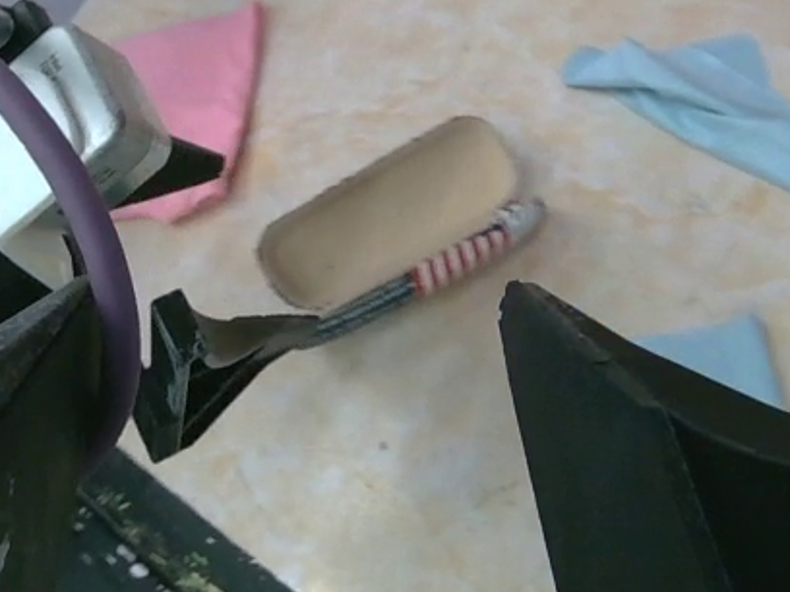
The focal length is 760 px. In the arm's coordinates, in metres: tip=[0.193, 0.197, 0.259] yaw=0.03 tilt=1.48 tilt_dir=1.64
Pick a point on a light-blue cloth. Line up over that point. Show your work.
Light-blue cloth: pixel (707, 89)
Spot straight below the gripper: (583, 523)
Gap right in the image ≈ 0.106 m
Gap up in the image ≈ 0.201 m
Image right, in the arm's axes = (cos(yaw), sin(yaw)) = (cos(0.03), sin(0.03)) = (1.000, 0.030)
Image up, in the arm's axes = (-sin(yaw), cos(yaw)) = (-0.030, 1.000)
Move = gap right × image right + gap up × image up = 0.106 × (1.000, 0.030) + 0.201 × (-0.030, 1.000) = (0.100, 0.204) m
New position = tip + move = (0.193, 0.197) + (0.100, 0.204) = (0.293, 0.401) m
Length of the move = √(0.100² + 0.204²) = 0.227 m
Lined up already (within 0.02 m)? 0.227 ≥ 0.02, so no
